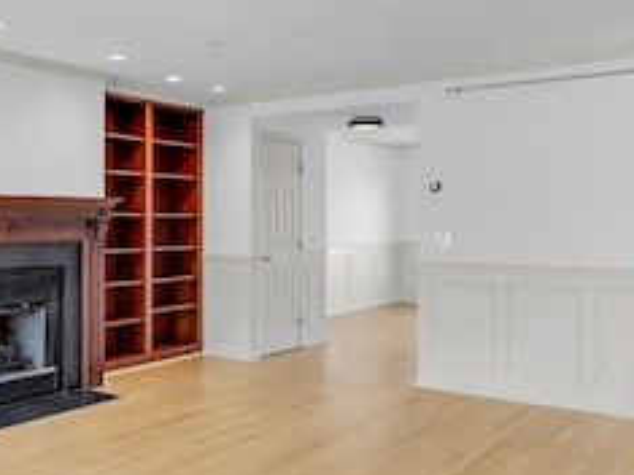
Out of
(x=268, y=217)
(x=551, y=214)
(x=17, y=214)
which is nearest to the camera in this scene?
(x=17, y=214)

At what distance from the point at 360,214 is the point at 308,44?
6379 mm

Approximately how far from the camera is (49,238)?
5332mm

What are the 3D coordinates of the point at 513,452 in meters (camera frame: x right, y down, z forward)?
(1.04, 1.20, 4.69)

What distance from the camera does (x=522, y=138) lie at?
6.04 meters

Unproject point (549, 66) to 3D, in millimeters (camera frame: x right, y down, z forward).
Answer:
(1531, -1189, 5923)

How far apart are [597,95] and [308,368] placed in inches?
120

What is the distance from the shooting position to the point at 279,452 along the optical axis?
4.41 m

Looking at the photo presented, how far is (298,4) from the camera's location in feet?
13.9

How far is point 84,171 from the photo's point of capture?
19.0ft

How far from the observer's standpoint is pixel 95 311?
575 centimetres

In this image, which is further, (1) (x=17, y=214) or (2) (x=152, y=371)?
(2) (x=152, y=371)

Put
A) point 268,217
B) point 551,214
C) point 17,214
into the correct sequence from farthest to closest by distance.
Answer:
point 268,217 > point 551,214 > point 17,214

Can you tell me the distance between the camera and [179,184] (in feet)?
25.0

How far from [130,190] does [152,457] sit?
3417 millimetres

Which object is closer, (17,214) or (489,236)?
(17,214)

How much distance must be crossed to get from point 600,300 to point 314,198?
3261mm

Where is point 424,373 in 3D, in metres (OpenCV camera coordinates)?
(0.77, 1.06, 6.37)

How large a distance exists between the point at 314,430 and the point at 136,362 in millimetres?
2367

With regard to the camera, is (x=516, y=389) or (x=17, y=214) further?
(x=516, y=389)

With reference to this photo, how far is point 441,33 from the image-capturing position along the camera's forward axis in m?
5.04

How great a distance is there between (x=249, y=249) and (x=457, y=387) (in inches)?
87.7

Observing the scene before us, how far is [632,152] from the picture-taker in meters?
5.70
